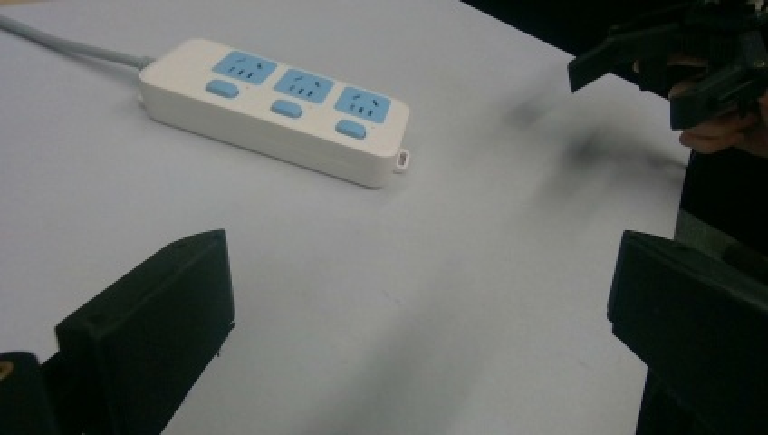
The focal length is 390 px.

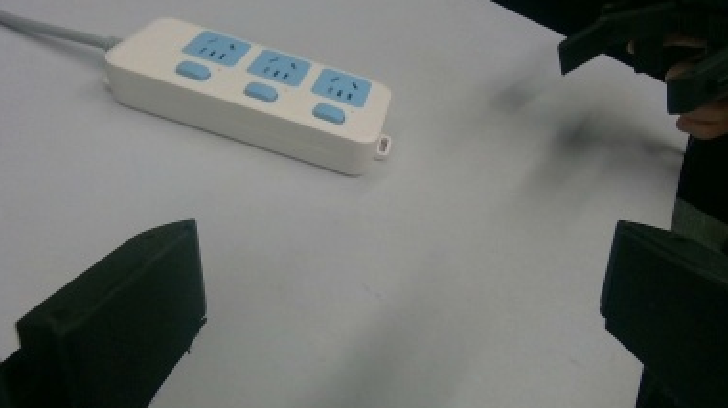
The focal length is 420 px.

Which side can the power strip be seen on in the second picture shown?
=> left
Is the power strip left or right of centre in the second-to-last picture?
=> left
